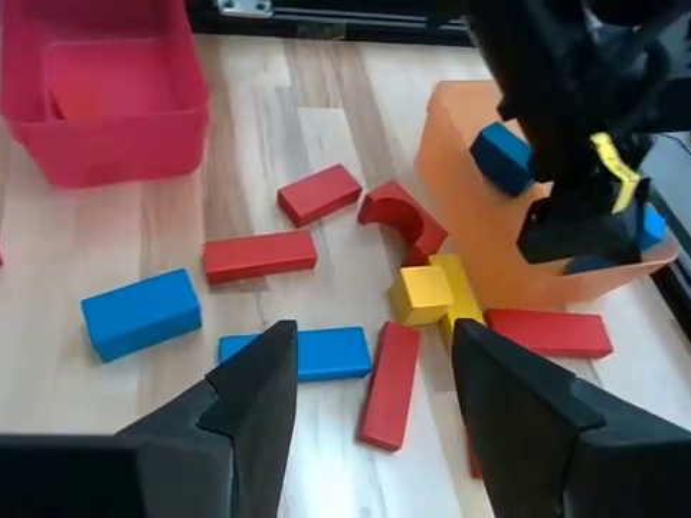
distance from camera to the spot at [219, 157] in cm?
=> 36.9 centimetres.
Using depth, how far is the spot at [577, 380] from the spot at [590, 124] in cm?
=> 22.6 centimetres.
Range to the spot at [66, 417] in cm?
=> 24.6 centimetres.
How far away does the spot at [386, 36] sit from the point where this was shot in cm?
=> 50.0 centimetres.
